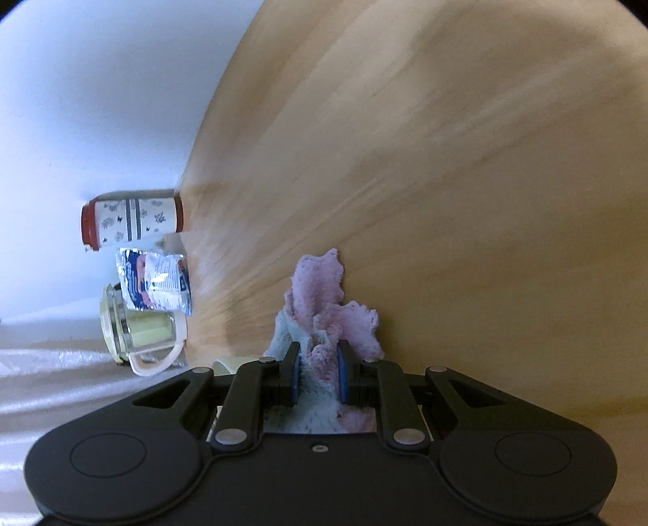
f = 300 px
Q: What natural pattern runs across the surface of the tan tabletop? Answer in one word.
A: Grain
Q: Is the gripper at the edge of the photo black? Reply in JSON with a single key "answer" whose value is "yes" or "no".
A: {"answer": "yes"}
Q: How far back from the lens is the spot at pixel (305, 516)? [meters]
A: Depth: 0.038 meters.
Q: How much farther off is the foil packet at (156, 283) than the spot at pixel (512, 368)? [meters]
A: Just about 0.397 meters.
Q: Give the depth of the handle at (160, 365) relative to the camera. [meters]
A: Close to 0.640 meters.
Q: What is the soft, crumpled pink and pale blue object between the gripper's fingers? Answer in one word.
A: Cloth
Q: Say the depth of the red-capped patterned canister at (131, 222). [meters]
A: It's roughly 0.434 meters from the lens.
